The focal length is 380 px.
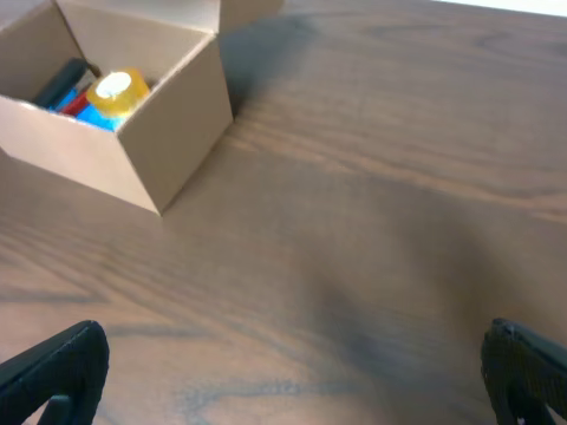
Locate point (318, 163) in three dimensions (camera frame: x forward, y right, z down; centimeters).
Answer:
(36.6, 3.4, -4.7)

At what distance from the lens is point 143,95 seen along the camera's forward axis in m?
0.360

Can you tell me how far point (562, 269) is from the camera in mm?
291

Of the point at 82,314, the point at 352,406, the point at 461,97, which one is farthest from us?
the point at 461,97

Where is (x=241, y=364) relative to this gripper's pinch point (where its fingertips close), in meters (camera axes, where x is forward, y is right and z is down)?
(0.171, -0.031, 0.071)

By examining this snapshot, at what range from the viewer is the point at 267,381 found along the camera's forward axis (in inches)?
10.16

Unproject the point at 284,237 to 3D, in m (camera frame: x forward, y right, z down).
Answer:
(0.322, 0.001, 0.021)

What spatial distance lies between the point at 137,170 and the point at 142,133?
0.095 ft

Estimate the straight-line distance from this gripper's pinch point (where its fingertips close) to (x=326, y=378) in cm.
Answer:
18.2

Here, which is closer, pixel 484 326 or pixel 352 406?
pixel 352 406

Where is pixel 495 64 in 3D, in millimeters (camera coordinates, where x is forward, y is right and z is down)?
(438, 248, -173)

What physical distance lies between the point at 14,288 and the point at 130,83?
7.81 inches

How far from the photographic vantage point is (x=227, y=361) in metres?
0.267

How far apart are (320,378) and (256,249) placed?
0.111 meters

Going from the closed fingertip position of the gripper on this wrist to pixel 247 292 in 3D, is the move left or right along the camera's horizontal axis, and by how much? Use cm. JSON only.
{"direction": "left", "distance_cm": 2.9}

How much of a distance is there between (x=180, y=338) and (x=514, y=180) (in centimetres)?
31.6

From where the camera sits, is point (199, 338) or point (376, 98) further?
point (376, 98)

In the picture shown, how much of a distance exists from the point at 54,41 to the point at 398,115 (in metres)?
0.359

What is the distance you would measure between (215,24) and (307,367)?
0.930 ft

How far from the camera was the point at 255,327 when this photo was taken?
0.917ft

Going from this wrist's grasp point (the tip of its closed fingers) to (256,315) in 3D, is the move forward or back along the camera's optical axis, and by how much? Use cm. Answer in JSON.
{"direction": "forward", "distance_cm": 19.0}

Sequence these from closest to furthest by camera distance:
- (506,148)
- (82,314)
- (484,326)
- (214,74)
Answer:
(484,326) < (82,314) < (214,74) < (506,148)

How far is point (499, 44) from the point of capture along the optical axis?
46.1cm

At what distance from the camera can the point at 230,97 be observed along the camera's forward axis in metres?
0.428

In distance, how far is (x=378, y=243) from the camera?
31.3 centimetres

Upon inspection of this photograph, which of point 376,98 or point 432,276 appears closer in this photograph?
point 432,276

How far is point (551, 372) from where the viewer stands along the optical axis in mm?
70
